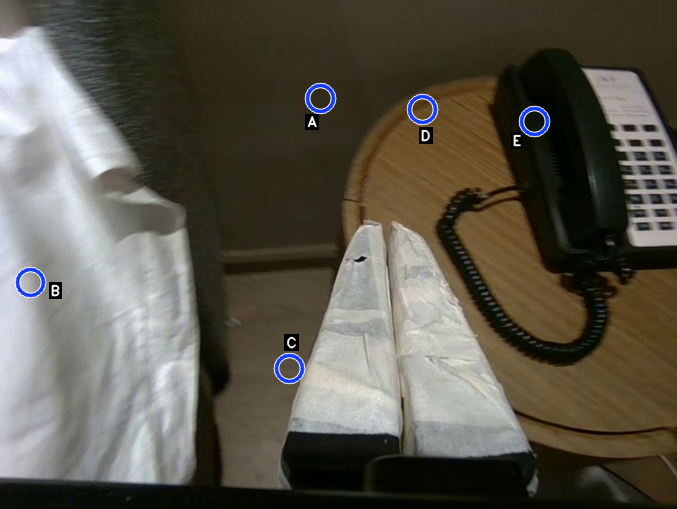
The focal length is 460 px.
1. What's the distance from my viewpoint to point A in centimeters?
63.1 cm
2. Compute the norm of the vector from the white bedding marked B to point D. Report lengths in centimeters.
37.0 cm
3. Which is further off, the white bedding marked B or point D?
Point D
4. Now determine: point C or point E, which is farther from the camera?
Point C
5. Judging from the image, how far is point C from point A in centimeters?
53.8 cm
